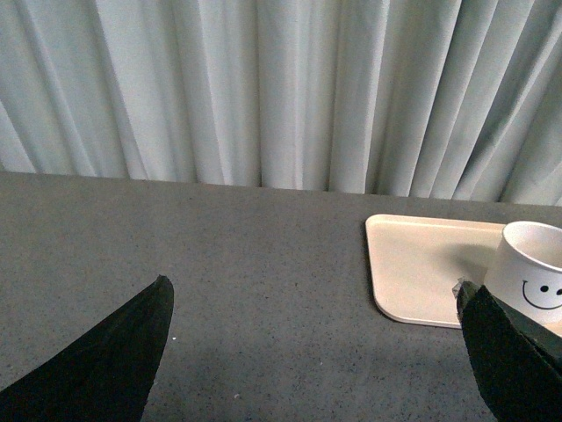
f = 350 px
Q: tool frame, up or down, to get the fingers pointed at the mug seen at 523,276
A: To aim directly at the mug seen at 523,276, the end effector must shift, in its own frame, down.
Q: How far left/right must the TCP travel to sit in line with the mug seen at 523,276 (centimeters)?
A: Compared with the fingertips, the mug seen at 523,276 sits off to the side by 23.8cm to the right.
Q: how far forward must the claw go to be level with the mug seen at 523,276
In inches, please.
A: Depth-wise, along the approach, the mug seen at 523,276 lies in front of the fingers by 7.7in.
